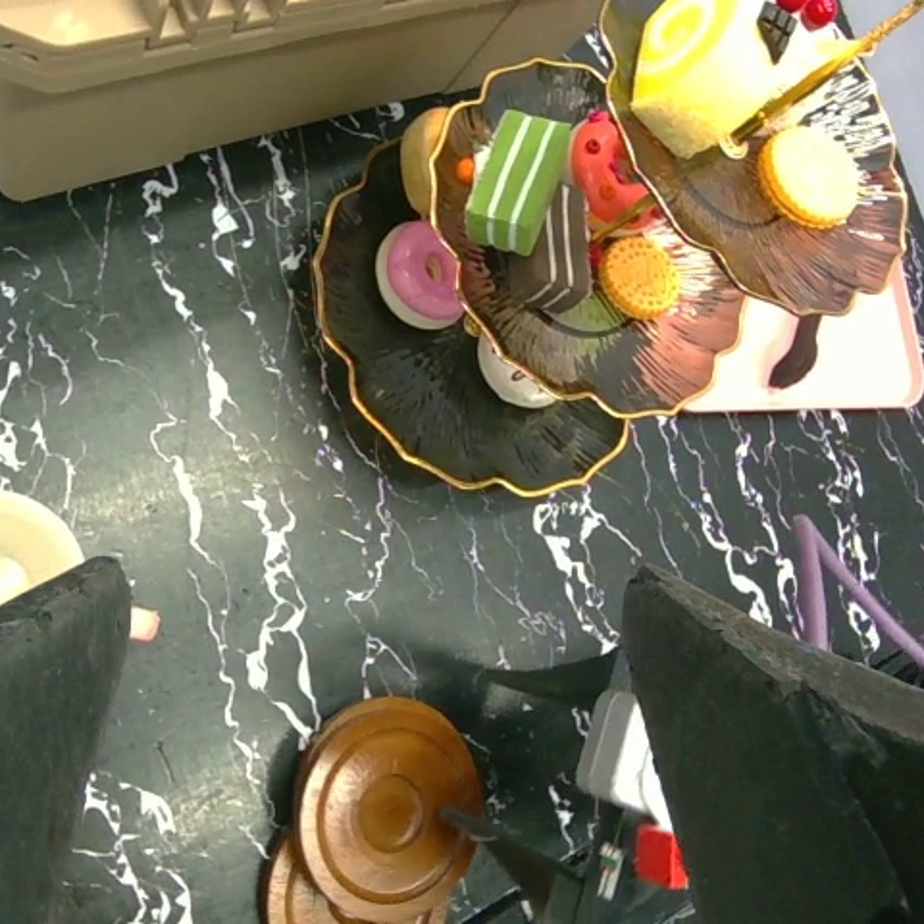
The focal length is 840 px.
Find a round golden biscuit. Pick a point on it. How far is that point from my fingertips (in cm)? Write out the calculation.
Where the fingertips would meet: pixel (371, 569), depth ≈ 14.9 cm
Round golden biscuit: pixel (805, 162), depth ≈ 35.7 cm
Ahead = object depth - fingertip depth = 35.7 - 14.9 = 20.8 cm
Right of the fingertips ≈ 18.4 cm
Down from the fingertips ≈ -15.1 cm
Distance = √(ahead² + right² + down²) = √(20.8² + 18.4² + (-15.1)²) = 31.6 cm
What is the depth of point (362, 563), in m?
0.508
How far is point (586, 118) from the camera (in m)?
0.452
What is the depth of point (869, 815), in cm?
7.4
